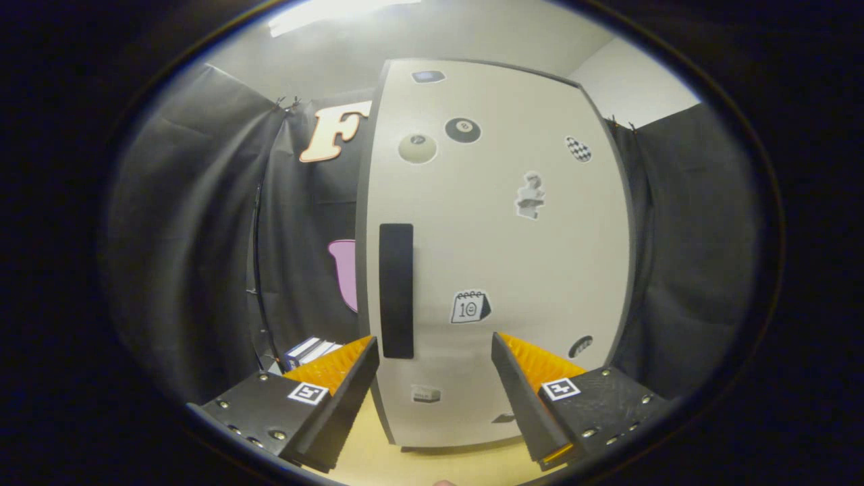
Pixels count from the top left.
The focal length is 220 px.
<question>Looking at the tall black handle, how wide is it? Roughly is fine. Tell me briefly.</question>
<answer>Best guess: 31mm.</answer>
<question>Work out how far the tall black handle is from the camera's viewpoint. Roughly is fine. Tell me briefly.</question>
<answer>Roughly 194mm.</answer>
